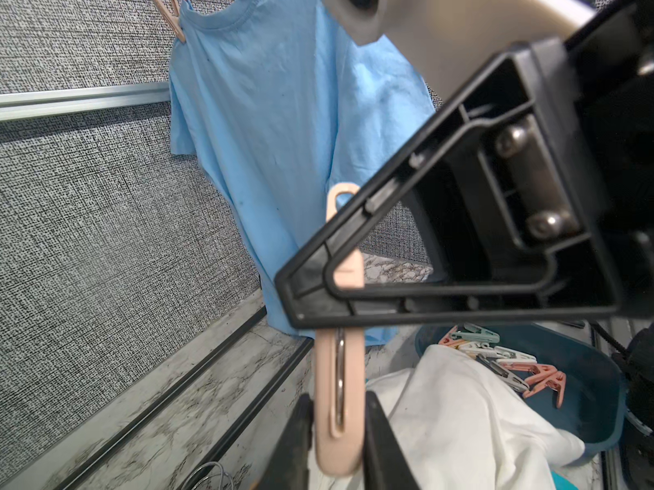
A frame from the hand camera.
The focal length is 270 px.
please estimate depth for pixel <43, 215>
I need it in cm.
The depth is 44.6cm.
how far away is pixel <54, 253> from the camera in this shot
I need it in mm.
Somewhere near 462mm.
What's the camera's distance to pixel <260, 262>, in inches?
22.2in from the camera.
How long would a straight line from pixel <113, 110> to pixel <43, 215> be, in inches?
Roughly 7.8in in a straight line.
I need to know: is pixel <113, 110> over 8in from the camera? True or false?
True
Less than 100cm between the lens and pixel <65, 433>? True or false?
True
